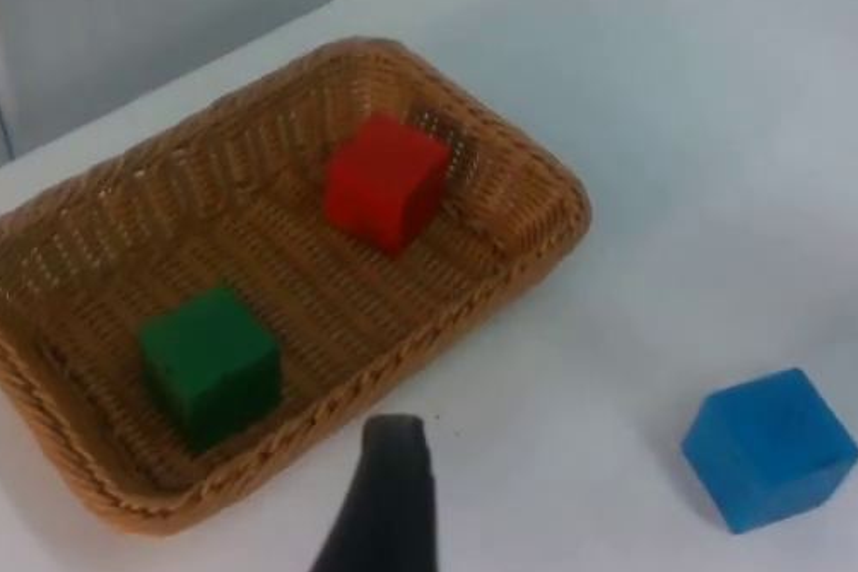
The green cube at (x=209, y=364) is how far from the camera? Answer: The photo places the green cube at (x=209, y=364) at a depth of 47.2 cm.
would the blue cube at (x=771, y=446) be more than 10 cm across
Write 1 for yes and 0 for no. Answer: 0
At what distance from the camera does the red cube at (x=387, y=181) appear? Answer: From the look of it, the red cube at (x=387, y=181) is 54.9 cm from the camera.
